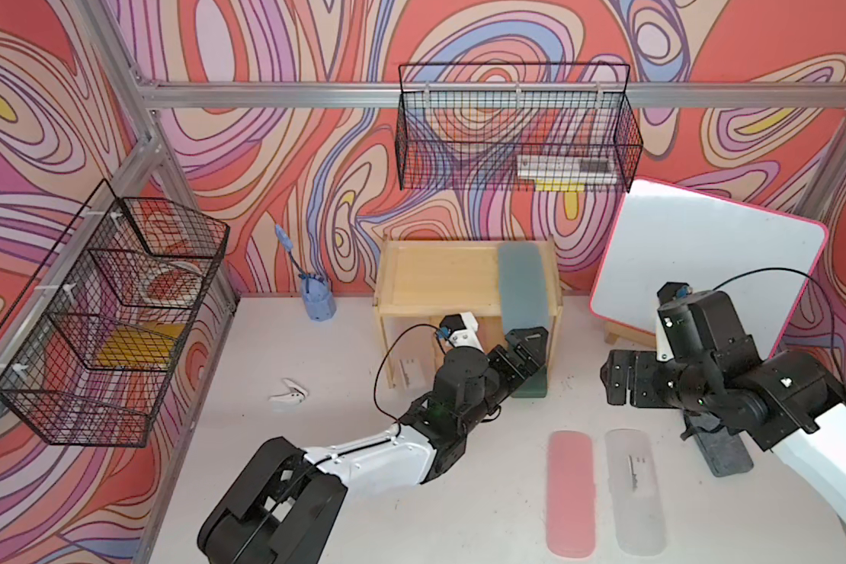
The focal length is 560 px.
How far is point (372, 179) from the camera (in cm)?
105.5
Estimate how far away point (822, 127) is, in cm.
97.4
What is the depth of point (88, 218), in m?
0.80
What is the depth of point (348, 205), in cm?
109.7
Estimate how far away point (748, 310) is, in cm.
100.1
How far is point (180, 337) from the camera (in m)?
0.75
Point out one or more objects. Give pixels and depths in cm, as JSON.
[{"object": "clear pencil case top", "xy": [637, 504], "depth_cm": 92.4}, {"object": "small white clip", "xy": [296, 394], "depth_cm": 104.4}, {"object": "yellow item in basket", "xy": [142, 347], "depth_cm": 73.2}, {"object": "blue pen cup", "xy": [318, 292], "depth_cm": 113.0}]
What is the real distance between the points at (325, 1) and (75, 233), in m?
0.49
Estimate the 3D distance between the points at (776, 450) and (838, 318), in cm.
67.6
